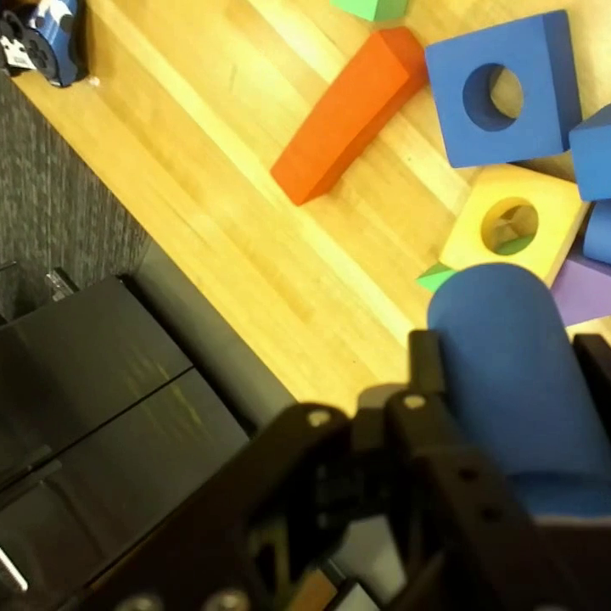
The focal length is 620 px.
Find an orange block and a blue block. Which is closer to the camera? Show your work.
Orange block: pixel (380, 81), depth ≈ 39.7 cm
Blue block: pixel (523, 45), depth ≈ 33.7 cm
Depths: 33.7 < 39.7
Answer: blue block
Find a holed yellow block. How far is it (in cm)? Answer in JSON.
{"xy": [512, 187], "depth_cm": 38.7}
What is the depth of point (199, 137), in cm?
56.4
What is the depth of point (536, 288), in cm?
17.7
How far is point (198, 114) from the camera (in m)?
0.55
